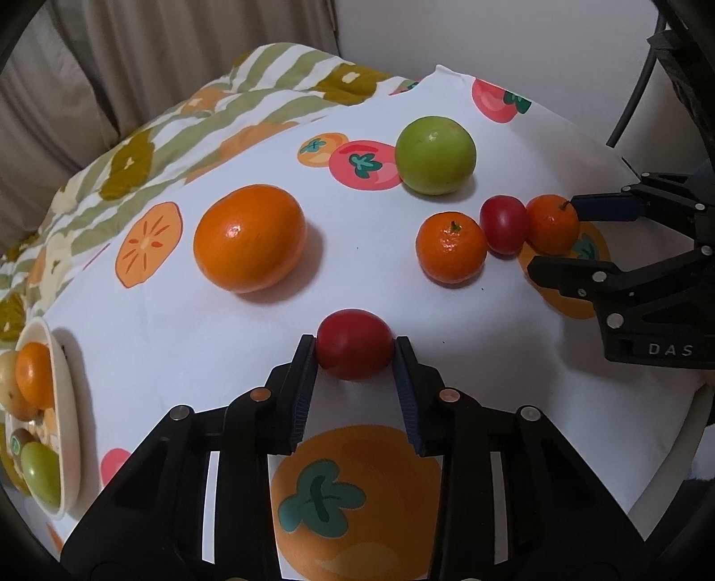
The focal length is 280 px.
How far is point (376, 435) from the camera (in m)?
0.109
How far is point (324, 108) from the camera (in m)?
0.537
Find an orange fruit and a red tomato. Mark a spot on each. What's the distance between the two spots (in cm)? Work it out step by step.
Orange fruit: at (249, 238), depth ≈ 11.5 cm
Red tomato: at (353, 343), depth ≈ 10.5 cm
Gap across the image ≈ 6.3 cm
Depth gap = 11.5 - 10.5 = 1.0 cm
Total distance = √(gap across the image² + depth gap²) = √(6.3² + 1.0²) = 6.4 cm
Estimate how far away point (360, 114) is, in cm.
23.4
